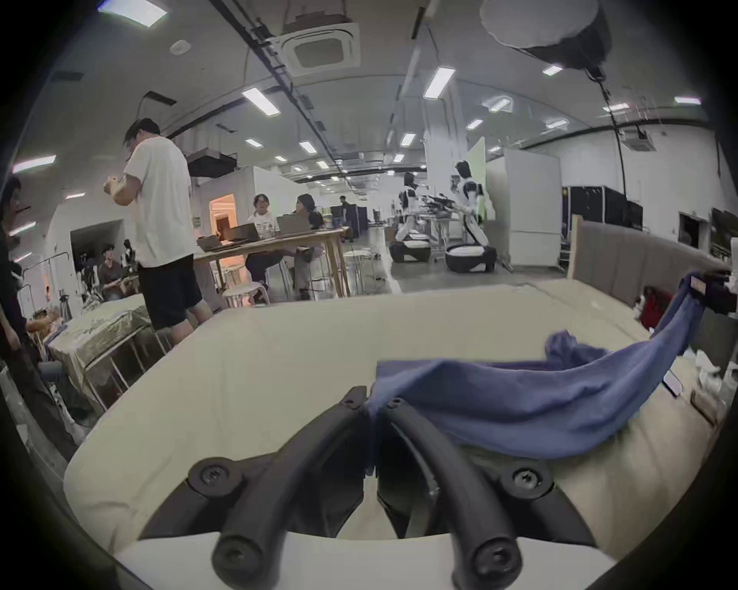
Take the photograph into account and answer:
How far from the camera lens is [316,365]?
0.533m

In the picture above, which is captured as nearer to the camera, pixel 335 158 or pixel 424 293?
pixel 424 293

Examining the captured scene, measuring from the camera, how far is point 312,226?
6.734 ft

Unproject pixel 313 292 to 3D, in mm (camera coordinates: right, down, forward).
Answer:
(-689, -35, 2632)

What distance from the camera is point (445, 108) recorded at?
421.3 centimetres

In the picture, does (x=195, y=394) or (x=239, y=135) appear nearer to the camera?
(x=195, y=394)

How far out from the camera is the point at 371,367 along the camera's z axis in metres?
0.510

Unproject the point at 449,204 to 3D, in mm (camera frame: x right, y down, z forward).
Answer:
(994, -1132, 2478)

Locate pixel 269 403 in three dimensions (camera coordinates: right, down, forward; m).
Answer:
(-0.218, 0.235, 0.406)

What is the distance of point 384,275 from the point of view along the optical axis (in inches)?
119.96

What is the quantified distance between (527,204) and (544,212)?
0.309m

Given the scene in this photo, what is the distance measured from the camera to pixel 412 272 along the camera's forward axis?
3.047 meters

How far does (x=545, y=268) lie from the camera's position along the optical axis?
8.955 feet

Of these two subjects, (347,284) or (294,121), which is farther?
(294,121)

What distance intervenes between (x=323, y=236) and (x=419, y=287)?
128.4 centimetres

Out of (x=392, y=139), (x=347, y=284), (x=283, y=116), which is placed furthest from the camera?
(x=392, y=139)

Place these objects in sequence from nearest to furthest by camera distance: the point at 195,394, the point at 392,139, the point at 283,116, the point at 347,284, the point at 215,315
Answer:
the point at 195,394
the point at 215,315
the point at 347,284
the point at 283,116
the point at 392,139

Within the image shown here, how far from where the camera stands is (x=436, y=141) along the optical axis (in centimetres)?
467.5

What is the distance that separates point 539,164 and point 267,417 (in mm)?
3800

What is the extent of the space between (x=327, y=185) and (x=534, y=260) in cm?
747.5

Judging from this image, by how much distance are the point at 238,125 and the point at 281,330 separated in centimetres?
791.9

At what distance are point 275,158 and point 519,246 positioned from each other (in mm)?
7969

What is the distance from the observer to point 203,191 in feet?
17.619
